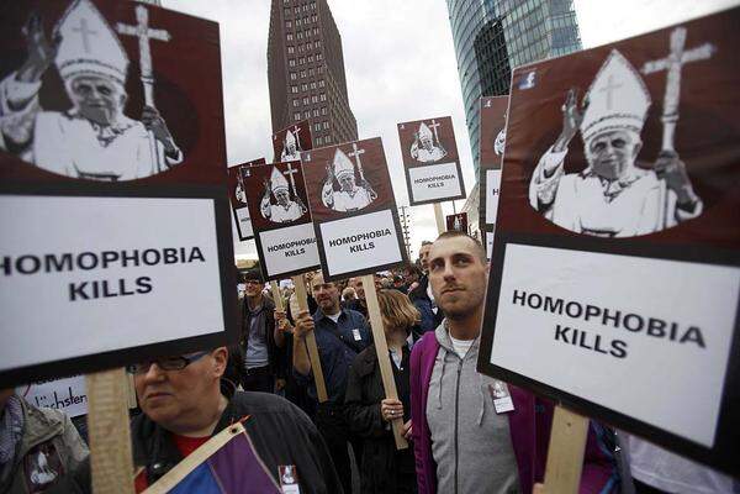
### How far does the wooden sign pole at [382, 355] lie from the point of view of this shot?
174 cm

